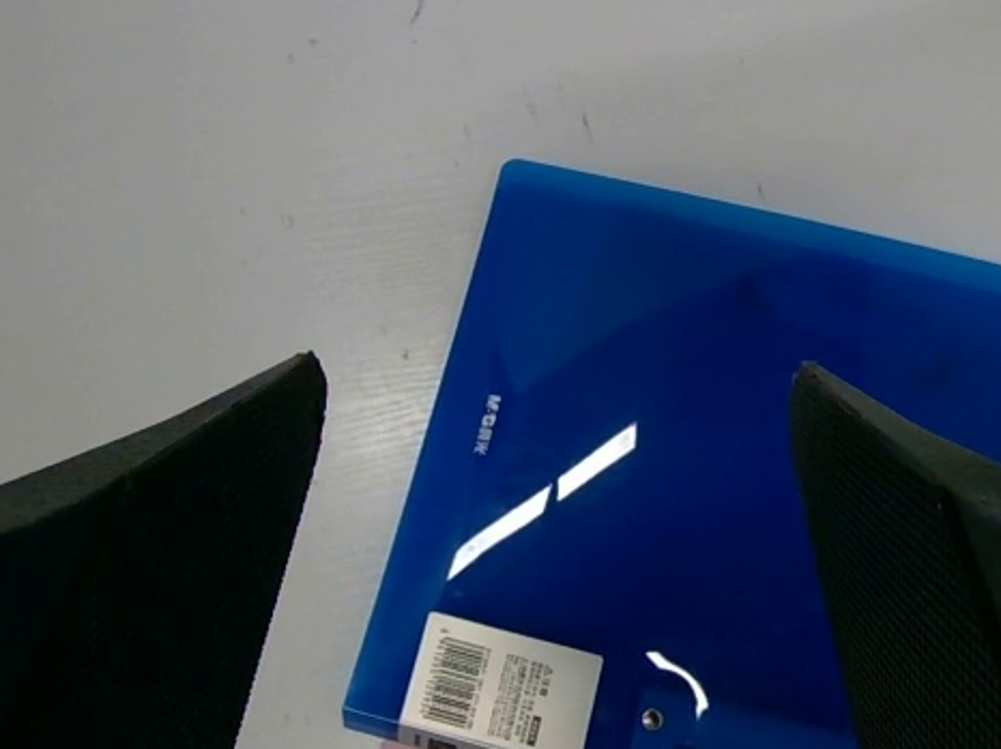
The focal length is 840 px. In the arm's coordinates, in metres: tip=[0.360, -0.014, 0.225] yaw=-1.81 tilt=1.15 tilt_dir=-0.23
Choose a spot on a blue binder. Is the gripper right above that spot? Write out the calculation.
Blue binder: pixel (602, 505)
Going straight down, the gripper lands at: (575, 446)
Offset right in the picture ~ 0.012 m
Offset up in the picture ~ -0.024 m
Picture right, in the arm's axes = (cos(yaw), sin(yaw)) = (cos(-1.81), sin(-1.81)) = (-0.237, -0.972)
Picture up, in the arm's axes = (-sin(yaw), cos(yaw)) = (0.972, -0.237)
Move = offset right * picture right + offset up * picture up = 0.012 * (-0.237, -0.972) + (-0.024) * (0.972, -0.237) = (-0.026, -0.006) m
Target = tip + move = (0.360, -0.014) + (-0.026, -0.006) = (0.334, -0.020) m
Distance to move = sqrt((-0.026)**2 + (-0.006)**2) = 0.027 m
Lined up (within 0.02 m)? 0.027 >= 0.02, so no
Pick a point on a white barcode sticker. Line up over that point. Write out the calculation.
White barcode sticker: pixel (497, 698)
Going straight down, the gripper lands at: (575, 446)
Offset right in the picture ~ -0.028 m
Offset up in the picture ~ -0.096 m
Picture right, in the arm's axes = (cos(yaw), sin(yaw)) = (cos(-1.81), sin(-1.81)) = (-0.237, -0.972)
Picture up, in the arm's axes = (-sin(yaw), cos(yaw)) = (0.972, -0.237)
Move = offset right * picture right + offset up * picture up = -0.028 * (-0.237, -0.972) + (-0.096) * (0.972, -0.237) = (-0.087, 0.050) m
Target = tip + move = (0.360, -0.014) + (-0.087, 0.050) = (0.273, 0.036) m
Distance to move = sqrt((-0.087)**2 + 0.050**2) = 0.100 m
Lined up before the move (within 0.02 m)? 0.100 >= 0.02, so no
